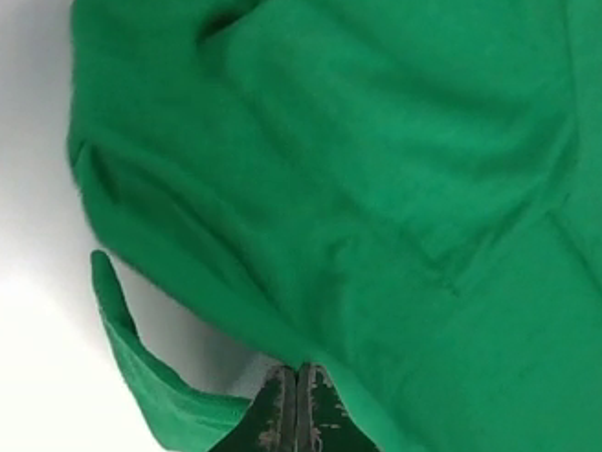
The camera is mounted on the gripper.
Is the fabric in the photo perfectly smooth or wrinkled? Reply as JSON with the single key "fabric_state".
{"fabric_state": "wrinkled"}

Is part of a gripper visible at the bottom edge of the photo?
Yes, it is

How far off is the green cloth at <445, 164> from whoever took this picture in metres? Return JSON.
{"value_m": 0.303}

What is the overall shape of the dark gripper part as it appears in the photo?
Roughly triangular, narrowing towards the top

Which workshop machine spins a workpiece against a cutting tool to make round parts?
A lathe

